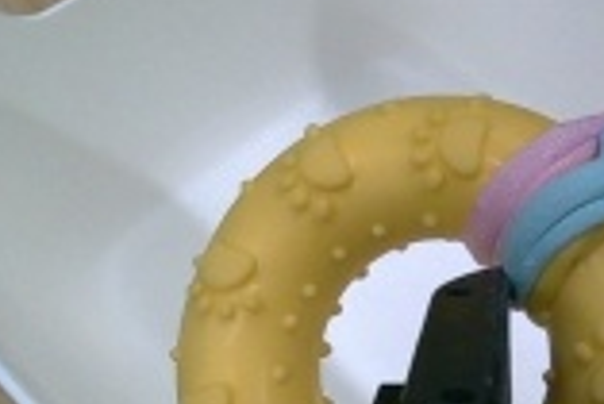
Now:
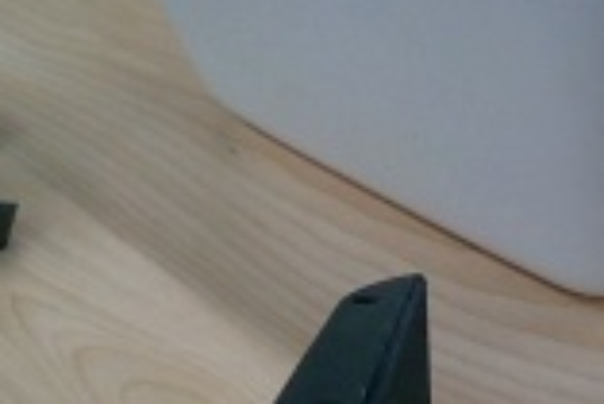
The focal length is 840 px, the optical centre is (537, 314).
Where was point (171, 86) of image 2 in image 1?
out of view
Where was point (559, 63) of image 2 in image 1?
out of view
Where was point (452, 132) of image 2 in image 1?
out of view
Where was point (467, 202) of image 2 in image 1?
out of view
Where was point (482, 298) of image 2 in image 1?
out of view
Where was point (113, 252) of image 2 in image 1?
out of view
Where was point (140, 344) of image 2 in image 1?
out of view
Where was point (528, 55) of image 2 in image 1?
out of view
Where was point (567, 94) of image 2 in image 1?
out of view
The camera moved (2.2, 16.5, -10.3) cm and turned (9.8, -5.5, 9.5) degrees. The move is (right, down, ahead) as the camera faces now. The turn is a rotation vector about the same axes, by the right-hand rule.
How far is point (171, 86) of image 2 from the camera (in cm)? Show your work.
Same point in image 1: out of view, so can't triangulate
Depth by eye ≈ 40.8 cm
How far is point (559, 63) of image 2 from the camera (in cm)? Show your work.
Same point in image 1: out of view, so can't triangulate
Depth by eye ≈ 21.2 cm
